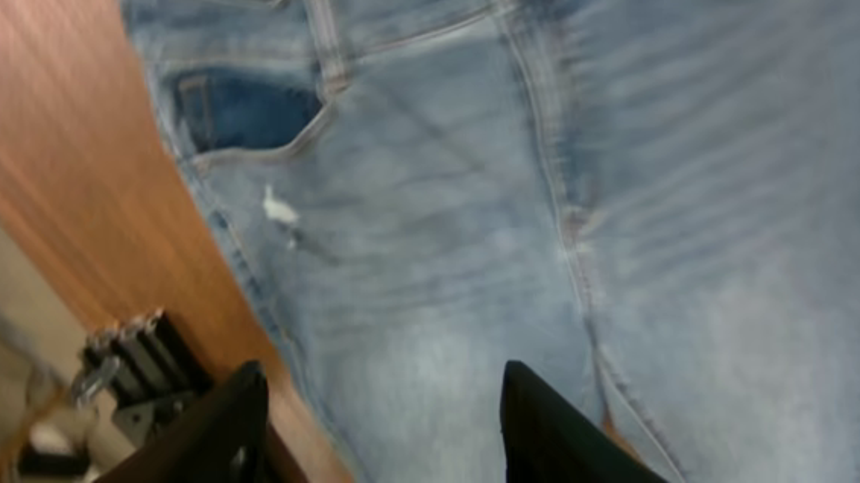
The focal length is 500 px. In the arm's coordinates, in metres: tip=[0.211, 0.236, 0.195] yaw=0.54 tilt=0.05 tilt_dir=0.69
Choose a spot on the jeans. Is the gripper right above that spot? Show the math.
Jeans: at (517, 138)
Spot straight below the gripper: (371, 111)
Gap right in the picture ≈ 0.087 m
Gap up in the picture ≈ -0.017 m
Picture right, in the arm's axes = (cos(yaw), sin(yaw)) = (cos(0.54), sin(0.54)) = (0.858, 0.514)
Picture up, in the arm's axes = (-sin(yaw), cos(yaw)) = (-0.514, 0.858)
Move = gap right × picture right + gap up × picture up = 0.087 × (0.858, 0.514) + (-0.017) × (-0.514, 0.858) = (0.083, 0.030) m
New position = tip + move = (0.211, 0.236) + (0.083, 0.030) = (0.294, 0.266) m
Distance to move = √(0.083² + 0.030²) = 0.088 m
Lined up (within 0.02 m)? 0.088 ≥ 0.02, so no
